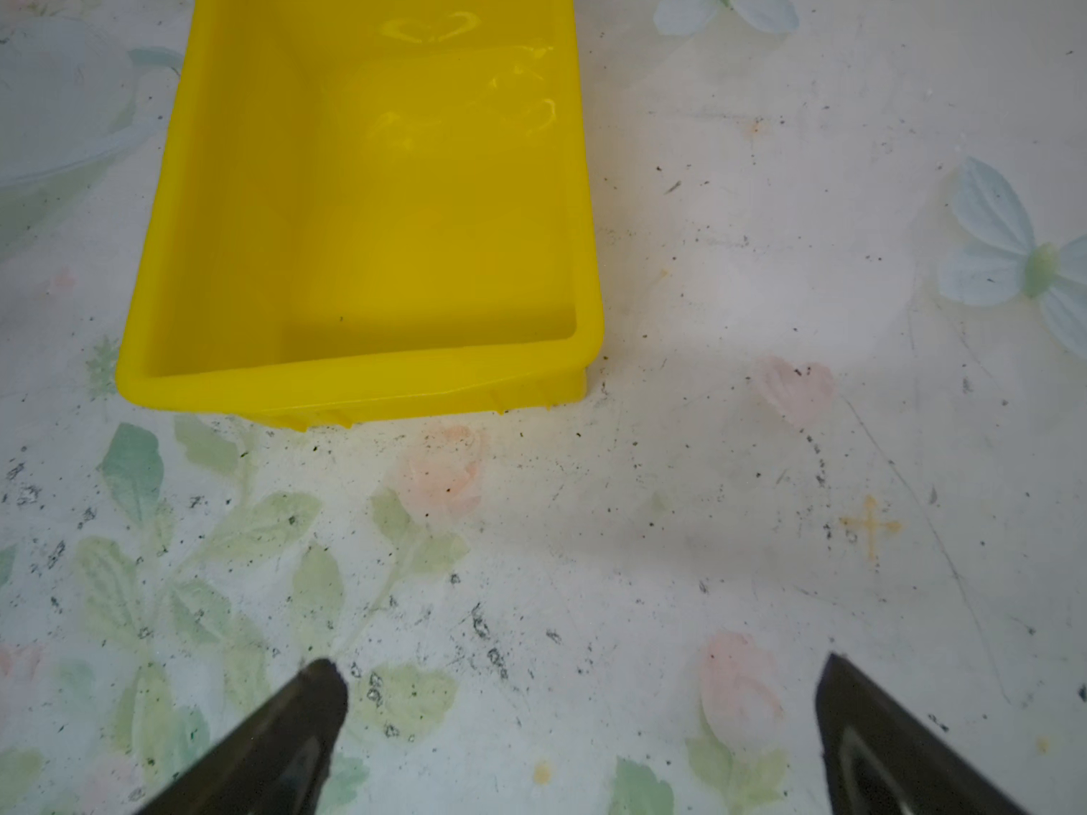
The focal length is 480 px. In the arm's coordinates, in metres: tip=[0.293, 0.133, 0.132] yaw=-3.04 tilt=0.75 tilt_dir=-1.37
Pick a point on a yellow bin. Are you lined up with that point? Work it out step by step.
Yellow bin: pixel (367, 266)
Going straight down, the gripper lands at: (598, 609)
Error right in the picture ≈ -0.123 m
Error up in the picture ≈ 0.163 m
Picture right, in the arm's axes = (cos(yaw), sin(yaw)) = (cos(-3.04), sin(-3.04)) = (-0.995, -0.101)
Picture up, in the arm's axes = (-sin(yaw), cos(yaw)) = (0.101, -0.995)
Move = error right * picture right + error up * picture up = -0.123 * (-0.995, -0.101) + 0.163 * (0.101, -0.995) = (0.139, -0.150) m
New position = tip + move = (0.293, 0.133) + (0.139, -0.150) = (0.432, -0.017) m
Length of the move = sqrt(0.139^2 + (-0.150)^2) = 0.205 m
Lined up (within 0.02 m)? 0.205 >= 0.02, so no
